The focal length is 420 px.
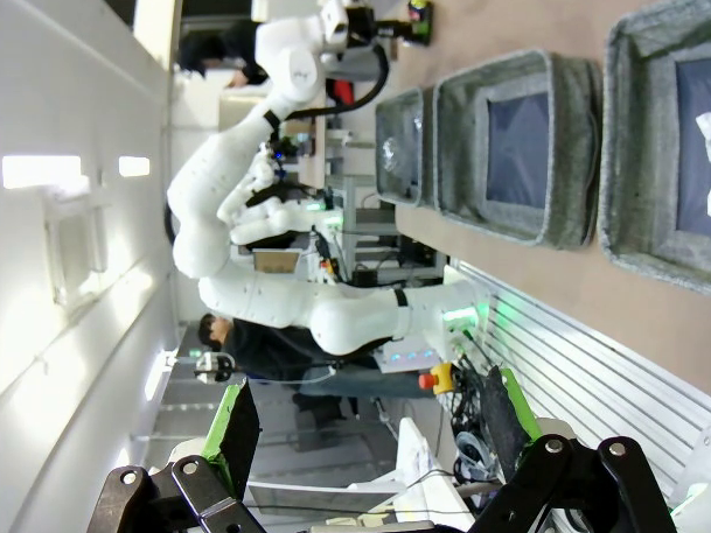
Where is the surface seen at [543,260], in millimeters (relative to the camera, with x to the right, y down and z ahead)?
(250, -8, 534)

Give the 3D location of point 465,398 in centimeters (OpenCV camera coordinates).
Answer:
(27.1, 32.5, 100.0)

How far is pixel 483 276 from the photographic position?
0.953 m

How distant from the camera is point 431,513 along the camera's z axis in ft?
3.017

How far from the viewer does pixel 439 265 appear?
8.777 feet

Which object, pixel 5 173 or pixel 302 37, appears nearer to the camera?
pixel 302 37

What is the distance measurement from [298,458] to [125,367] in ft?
5.425

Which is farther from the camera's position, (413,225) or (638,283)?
(413,225)

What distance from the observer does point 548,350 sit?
0.732 meters

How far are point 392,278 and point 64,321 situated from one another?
2081 millimetres

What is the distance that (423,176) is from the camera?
72.5 cm

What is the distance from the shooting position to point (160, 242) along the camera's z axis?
168.06 inches

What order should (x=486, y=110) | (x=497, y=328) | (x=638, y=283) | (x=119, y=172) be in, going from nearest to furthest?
(x=638, y=283) → (x=486, y=110) → (x=497, y=328) → (x=119, y=172)

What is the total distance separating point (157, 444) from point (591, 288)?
3.574 m

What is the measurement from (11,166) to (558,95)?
2428mm

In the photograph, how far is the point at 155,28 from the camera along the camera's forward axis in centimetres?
394.1

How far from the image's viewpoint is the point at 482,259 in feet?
2.291

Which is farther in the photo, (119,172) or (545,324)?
(119,172)

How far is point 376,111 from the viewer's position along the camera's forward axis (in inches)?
37.55

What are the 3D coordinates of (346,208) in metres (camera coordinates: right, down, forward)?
(-0.054, -0.336, 2.454)

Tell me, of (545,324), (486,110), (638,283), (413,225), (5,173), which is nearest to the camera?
(638,283)

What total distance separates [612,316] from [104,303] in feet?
10.532

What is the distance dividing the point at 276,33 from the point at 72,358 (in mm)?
2401
